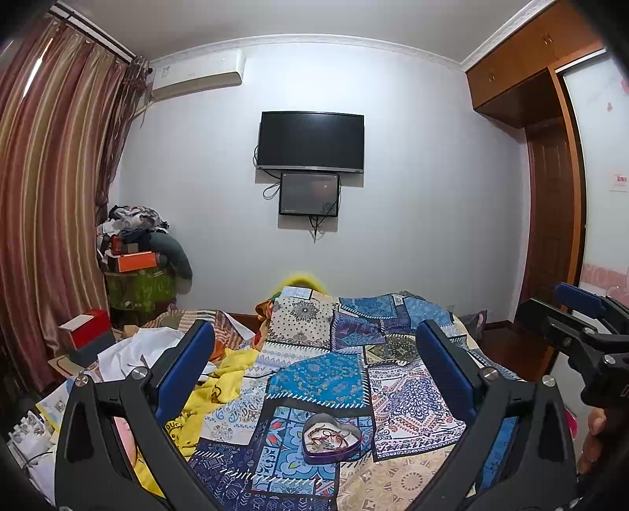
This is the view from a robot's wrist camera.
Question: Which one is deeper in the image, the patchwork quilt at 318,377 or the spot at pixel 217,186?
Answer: Looks like the spot at pixel 217,186.

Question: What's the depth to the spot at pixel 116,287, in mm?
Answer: 1237 millimeters from the camera.

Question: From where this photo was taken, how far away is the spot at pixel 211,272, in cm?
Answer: 172.8 centimeters or so.

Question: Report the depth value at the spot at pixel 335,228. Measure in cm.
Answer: It's roughly 169.2 centimeters from the lens.

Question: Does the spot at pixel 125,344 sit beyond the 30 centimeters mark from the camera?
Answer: Yes.

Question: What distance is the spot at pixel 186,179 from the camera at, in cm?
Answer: The camera is 162.4 centimeters from the spot at pixel 186,179.

